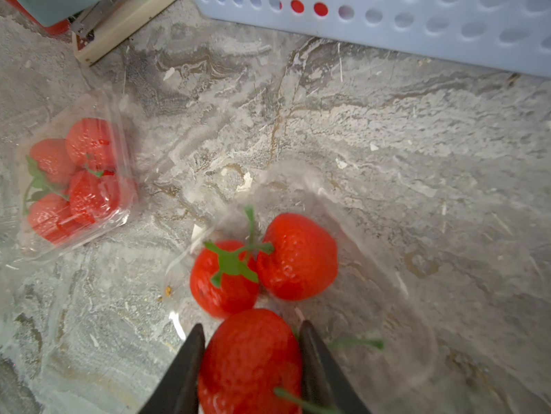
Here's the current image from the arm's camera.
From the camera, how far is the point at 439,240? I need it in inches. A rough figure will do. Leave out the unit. 5
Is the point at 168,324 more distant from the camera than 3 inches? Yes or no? Yes.
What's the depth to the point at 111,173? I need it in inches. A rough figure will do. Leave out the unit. 6
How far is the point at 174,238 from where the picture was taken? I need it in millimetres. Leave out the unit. 165
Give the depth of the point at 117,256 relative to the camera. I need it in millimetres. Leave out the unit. 174
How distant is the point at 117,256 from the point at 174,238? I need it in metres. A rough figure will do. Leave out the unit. 0.05
